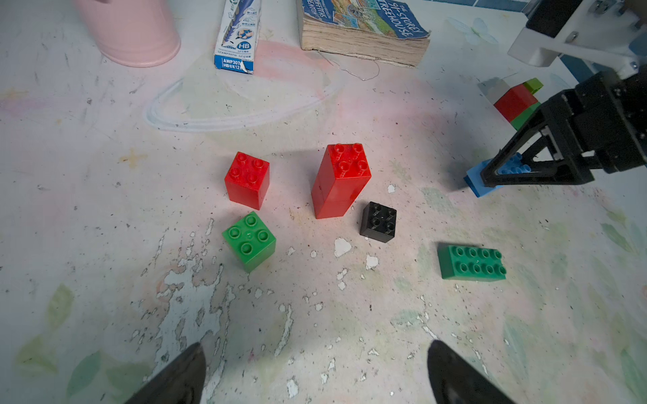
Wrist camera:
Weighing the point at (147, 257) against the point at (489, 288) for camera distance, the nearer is the point at (147, 257).
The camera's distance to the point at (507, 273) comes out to twenty-seven centimetres.
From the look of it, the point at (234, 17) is thirty-two centimetres from the camera.
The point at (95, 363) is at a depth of seventeen centimetres.
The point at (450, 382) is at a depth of eight centimetres.
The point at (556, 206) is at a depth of thirty-three centimetres.
